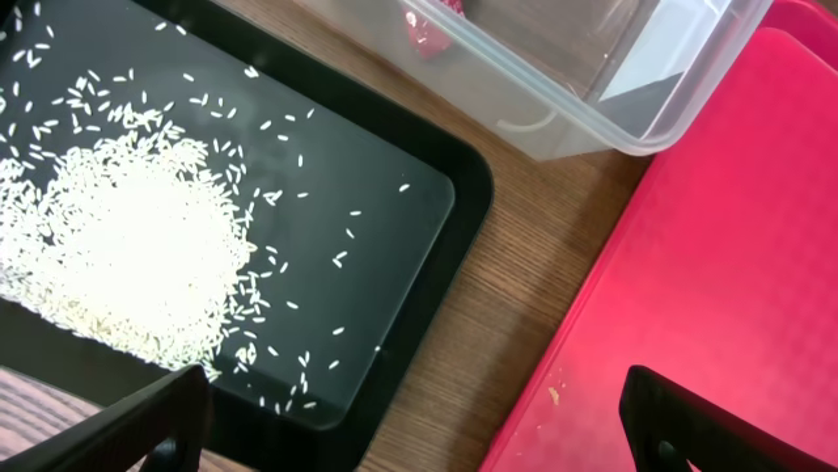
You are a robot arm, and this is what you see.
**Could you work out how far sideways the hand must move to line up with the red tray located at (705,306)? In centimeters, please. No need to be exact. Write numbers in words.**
right: nineteen centimetres

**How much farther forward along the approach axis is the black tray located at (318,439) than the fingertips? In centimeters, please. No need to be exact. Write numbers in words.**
nine centimetres

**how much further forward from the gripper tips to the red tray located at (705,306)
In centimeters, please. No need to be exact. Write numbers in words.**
sixteen centimetres

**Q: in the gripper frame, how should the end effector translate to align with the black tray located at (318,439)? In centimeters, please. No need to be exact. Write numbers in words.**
left: six centimetres, then down: thirteen centimetres

